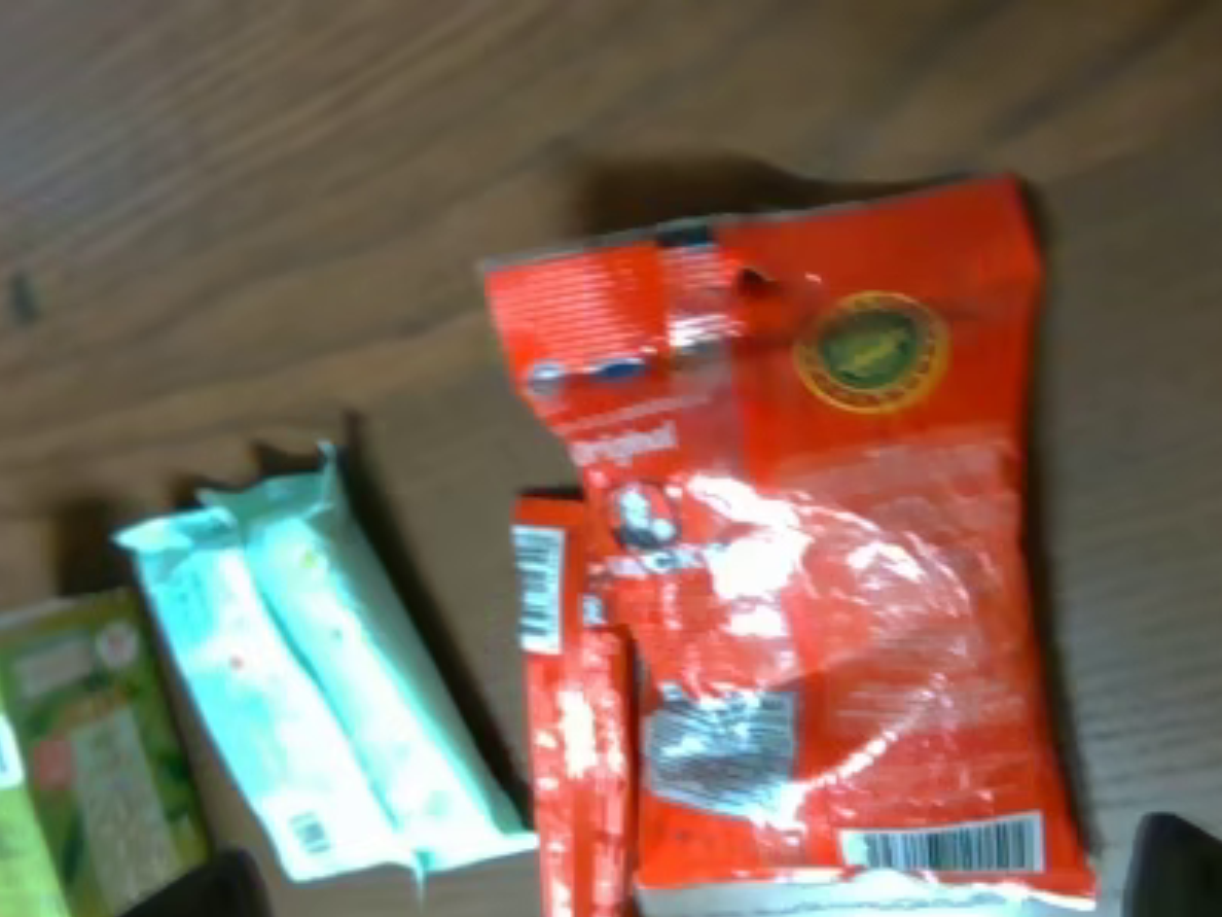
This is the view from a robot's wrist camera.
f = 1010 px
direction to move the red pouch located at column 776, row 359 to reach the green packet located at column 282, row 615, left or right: left
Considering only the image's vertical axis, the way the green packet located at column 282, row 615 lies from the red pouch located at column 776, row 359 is down.
